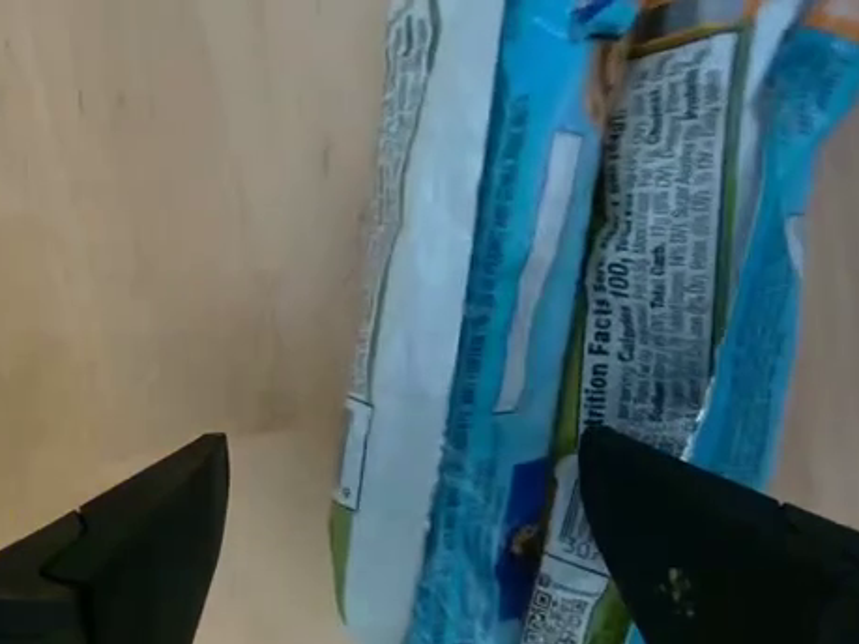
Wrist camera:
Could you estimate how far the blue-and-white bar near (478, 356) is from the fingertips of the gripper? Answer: about 0.024 m
